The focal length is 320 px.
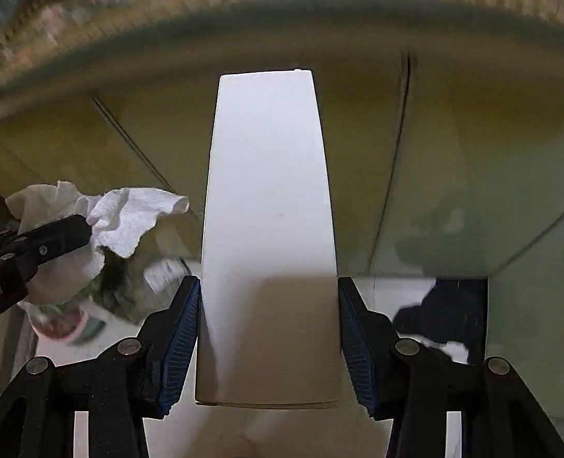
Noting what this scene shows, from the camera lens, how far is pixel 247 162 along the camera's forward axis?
0.457 ft

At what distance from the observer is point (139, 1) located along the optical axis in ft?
0.777

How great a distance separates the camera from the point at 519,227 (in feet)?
1.397

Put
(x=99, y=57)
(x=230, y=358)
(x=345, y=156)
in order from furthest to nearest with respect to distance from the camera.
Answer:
(x=345, y=156) → (x=99, y=57) → (x=230, y=358)

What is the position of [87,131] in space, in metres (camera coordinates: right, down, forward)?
(-0.268, -0.131, 0.367)

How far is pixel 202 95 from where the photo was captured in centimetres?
28.7

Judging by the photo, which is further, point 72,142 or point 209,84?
point 72,142

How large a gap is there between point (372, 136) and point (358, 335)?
0.263 meters

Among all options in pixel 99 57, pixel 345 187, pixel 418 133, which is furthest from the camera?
pixel 345 187

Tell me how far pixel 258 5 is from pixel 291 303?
0.190m

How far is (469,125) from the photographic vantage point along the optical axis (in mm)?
264

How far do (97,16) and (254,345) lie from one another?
371mm

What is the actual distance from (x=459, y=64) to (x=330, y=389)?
0.241m

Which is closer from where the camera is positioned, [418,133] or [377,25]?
[377,25]

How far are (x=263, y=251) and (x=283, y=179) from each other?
0.109 ft

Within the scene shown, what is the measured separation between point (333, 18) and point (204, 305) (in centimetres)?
18.7

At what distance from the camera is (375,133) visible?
304 mm

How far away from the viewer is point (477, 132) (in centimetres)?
26.8

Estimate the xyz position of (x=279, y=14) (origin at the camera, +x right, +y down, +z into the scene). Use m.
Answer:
(0.000, -0.142, 0.178)

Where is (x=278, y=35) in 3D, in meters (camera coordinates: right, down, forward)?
(-0.002, -0.133, 0.192)

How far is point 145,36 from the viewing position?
205 millimetres

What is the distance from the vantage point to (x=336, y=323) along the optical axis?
0.111 metres

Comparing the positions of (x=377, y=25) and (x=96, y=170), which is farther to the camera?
(x=96, y=170)
